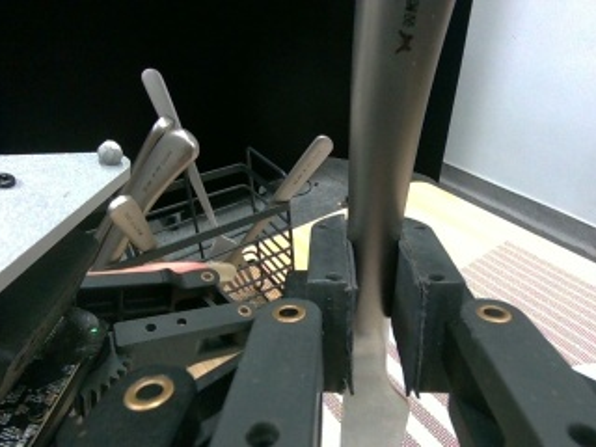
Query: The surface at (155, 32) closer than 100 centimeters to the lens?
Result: Yes
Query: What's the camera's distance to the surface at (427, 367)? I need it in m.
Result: 0.08 meters
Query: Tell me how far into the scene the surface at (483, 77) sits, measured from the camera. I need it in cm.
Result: 146 centimeters
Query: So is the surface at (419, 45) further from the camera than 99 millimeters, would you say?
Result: No
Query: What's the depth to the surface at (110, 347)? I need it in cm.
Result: 13 centimeters
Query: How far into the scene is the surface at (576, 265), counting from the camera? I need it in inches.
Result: 16 inches
